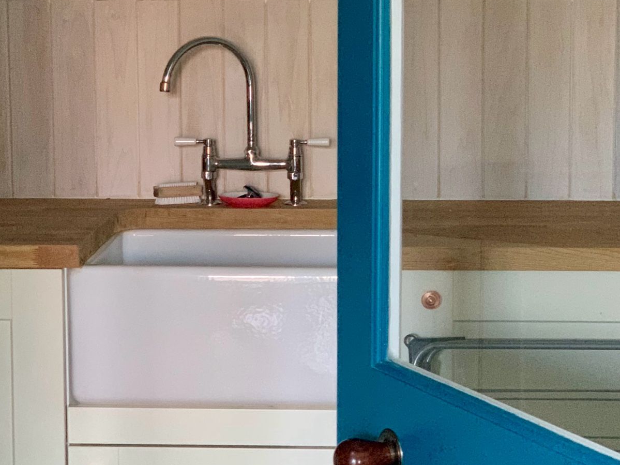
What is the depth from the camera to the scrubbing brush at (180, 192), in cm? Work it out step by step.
Edges: (153, 194), (202, 192)
True size across the view ≈ 11.1 cm
Size in the image = √((202 − 153)² + (194 − 192)²) = 49 px
Focal length ≈ 1040 px
Depth = focal length × true size ÷ size in the image = 1040 × 11.1 ÷ 49 = 235.6 cm
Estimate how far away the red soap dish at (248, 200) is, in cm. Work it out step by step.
Edges: (218, 197), (277, 200)
True size across the view ≈ 12.9 cm
Size in the image = √((277 − 218)² + (200 − 197)²) = 59 px
Depth = focal length × true size ÷ size in the image = 1040 × 12.9 ÷ 59 = 227.4 cm
